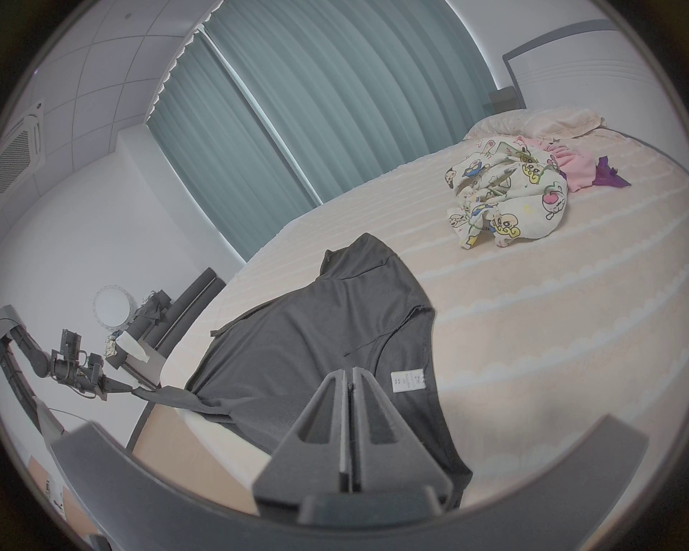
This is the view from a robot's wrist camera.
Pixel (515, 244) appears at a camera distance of 7.9 inches.
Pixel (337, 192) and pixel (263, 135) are 35.0 inches apart.
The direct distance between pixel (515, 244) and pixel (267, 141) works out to 76.4 inches.
